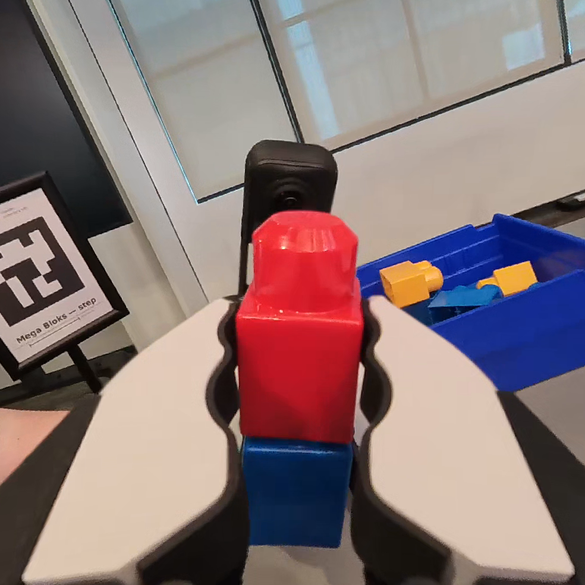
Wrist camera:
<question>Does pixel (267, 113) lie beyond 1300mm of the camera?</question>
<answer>Yes</answer>
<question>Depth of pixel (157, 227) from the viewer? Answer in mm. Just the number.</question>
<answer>2726</answer>
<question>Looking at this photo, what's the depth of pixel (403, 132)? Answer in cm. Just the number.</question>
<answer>281.6</answer>
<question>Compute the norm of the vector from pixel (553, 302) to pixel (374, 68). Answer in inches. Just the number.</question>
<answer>106.2</answer>
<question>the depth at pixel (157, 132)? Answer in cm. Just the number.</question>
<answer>279.9</answer>
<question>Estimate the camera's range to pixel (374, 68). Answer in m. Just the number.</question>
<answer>2.777</answer>
